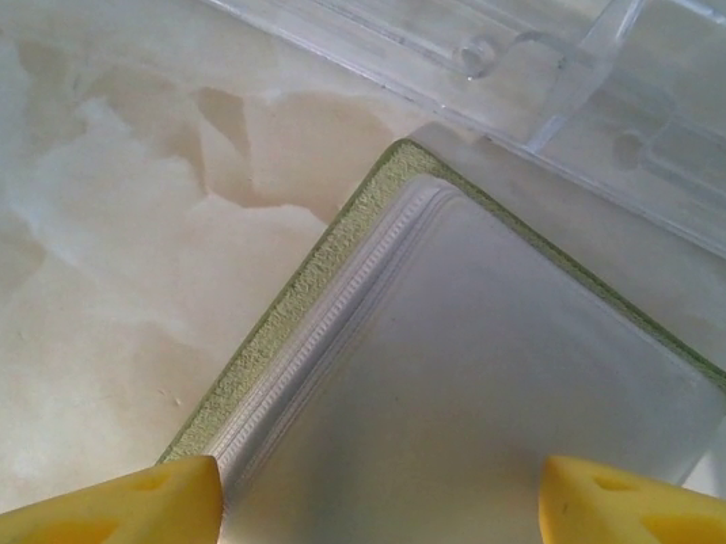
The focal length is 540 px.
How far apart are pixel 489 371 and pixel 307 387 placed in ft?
0.106

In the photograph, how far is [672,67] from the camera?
10.7 cm

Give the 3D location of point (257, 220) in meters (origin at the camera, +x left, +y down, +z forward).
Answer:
(0.021, -0.010, 0.106)

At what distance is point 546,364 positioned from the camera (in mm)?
95

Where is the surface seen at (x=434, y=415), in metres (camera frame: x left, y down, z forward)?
(-0.013, 0.026, 0.094)

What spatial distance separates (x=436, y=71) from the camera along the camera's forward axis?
0.107 meters

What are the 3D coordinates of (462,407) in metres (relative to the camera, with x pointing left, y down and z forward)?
(-0.018, 0.024, 0.094)

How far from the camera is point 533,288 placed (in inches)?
3.80

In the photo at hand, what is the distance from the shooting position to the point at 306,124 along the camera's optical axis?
4.21 inches

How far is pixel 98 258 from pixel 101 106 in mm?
30

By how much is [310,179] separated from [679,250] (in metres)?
0.076

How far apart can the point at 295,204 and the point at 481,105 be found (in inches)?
1.66

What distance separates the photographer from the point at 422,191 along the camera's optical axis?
10.3cm

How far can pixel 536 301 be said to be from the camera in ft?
0.316

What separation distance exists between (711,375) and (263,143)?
0.102m

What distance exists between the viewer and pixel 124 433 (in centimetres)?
10.5

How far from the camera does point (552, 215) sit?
0.350ft

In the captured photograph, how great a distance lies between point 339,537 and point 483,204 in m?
0.068
